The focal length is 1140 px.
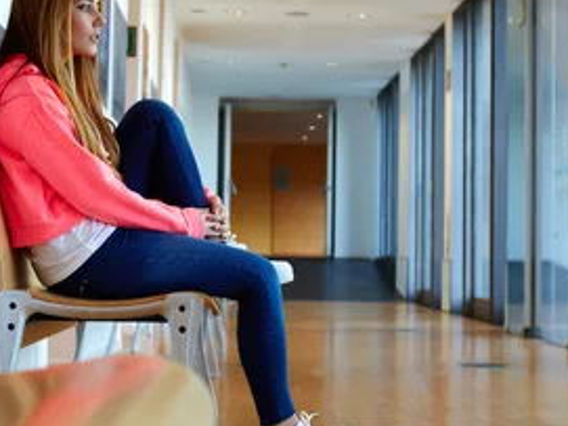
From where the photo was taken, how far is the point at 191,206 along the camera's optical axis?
2981mm

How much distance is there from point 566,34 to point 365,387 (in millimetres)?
3400

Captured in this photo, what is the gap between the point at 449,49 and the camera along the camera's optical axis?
38.1ft

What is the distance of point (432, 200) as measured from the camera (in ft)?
42.3

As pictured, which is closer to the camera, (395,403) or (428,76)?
(395,403)

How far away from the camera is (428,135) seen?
1318cm

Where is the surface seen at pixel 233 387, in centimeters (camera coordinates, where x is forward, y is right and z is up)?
(437, -19, -66)

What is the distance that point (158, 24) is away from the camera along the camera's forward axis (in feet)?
30.1

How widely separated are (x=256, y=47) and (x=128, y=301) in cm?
1114

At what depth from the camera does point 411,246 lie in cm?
1447

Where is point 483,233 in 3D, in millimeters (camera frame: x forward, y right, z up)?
(10563, 1842, -192)

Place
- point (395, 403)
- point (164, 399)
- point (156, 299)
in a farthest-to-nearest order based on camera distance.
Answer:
1. point (395, 403)
2. point (156, 299)
3. point (164, 399)

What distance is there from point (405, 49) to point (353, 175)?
16.7ft

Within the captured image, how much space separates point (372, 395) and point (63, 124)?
200 centimetres

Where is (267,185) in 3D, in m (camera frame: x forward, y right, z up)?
(27.09, -0.40, 0.65)

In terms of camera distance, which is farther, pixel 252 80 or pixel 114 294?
pixel 252 80

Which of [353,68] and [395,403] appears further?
[353,68]

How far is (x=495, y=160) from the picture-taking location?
31.4ft

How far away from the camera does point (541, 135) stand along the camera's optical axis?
7725 millimetres

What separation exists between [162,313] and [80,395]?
245 centimetres

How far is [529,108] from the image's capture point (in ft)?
26.0

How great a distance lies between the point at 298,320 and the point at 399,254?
6117 millimetres

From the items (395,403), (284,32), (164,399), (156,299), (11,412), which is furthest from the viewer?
(284,32)
